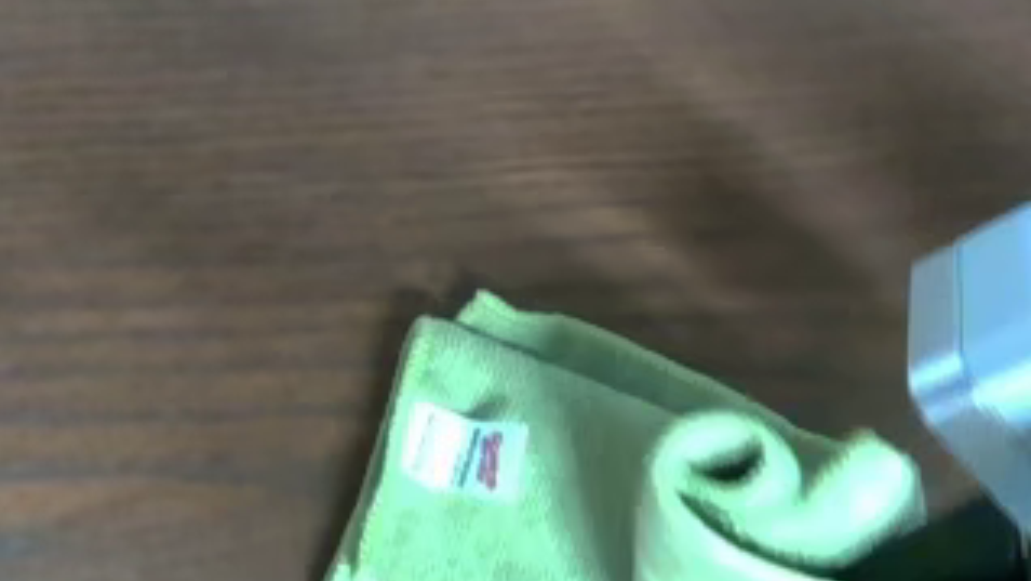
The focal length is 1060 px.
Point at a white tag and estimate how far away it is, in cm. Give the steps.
Pixel: (468, 456)
Endpoints: (407, 441), (521, 466)
Span in pixels = sqrt((521 - 407)^2 + (466 - 441)^2) = 117 px
Physical span: about 3.2 cm
Depth = focal length * physical span / span in pixels = 1060 * 3.2 / 117 = 29.0 cm
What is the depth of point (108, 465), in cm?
28.7
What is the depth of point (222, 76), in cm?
32.6
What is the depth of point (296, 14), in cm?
33.8
